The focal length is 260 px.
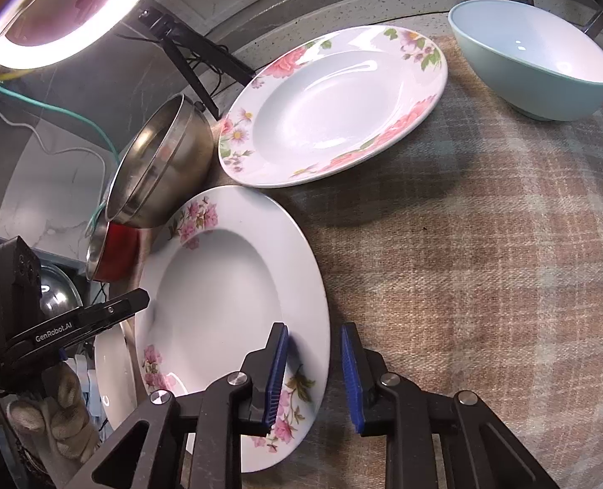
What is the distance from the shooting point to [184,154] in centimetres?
18.9

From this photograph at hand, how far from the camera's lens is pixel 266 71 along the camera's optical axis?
20.7 cm

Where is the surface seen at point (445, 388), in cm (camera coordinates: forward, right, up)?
(9.6, 6.9, -6.9)

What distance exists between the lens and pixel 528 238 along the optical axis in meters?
0.09

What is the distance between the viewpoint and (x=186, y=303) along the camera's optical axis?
0.635 feet

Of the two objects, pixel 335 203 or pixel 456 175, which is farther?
pixel 335 203

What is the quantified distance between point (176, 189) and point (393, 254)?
177 mm

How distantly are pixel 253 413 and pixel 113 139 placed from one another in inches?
27.10

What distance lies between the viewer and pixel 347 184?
155mm

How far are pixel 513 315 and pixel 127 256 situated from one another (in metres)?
0.38

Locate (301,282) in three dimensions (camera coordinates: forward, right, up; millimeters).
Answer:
(125, 0, -18)

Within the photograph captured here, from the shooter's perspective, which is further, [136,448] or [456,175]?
[456,175]

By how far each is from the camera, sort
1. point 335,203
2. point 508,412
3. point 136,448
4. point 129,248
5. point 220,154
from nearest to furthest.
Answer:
1. point 136,448
2. point 508,412
3. point 335,203
4. point 220,154
5. point 129,248

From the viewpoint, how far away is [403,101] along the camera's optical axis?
5.41 inches

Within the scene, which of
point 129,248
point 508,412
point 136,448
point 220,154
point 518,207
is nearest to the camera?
point 136,448

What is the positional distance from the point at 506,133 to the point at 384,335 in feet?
0.47

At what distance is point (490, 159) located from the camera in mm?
113

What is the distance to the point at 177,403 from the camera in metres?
0.07

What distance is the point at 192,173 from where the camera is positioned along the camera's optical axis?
205 mm

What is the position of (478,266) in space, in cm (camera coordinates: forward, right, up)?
(10.5, 8.8, -1.0)

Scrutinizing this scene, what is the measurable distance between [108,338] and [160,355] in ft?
0.68

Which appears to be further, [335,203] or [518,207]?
[335,203]

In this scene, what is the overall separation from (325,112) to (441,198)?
0.383 ft
